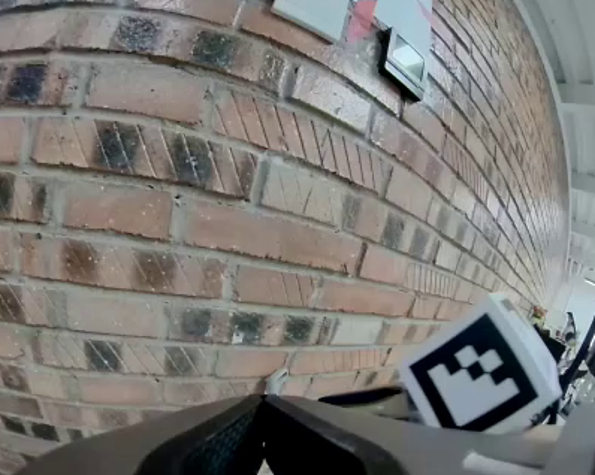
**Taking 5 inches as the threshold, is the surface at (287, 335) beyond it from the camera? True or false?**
True.

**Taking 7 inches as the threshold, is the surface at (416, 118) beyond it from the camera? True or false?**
True.

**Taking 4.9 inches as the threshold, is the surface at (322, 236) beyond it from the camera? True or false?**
True.

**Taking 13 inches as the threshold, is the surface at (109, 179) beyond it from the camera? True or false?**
False.

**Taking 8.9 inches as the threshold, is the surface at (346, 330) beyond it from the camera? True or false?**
True.

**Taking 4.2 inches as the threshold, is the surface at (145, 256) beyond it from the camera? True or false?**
True.

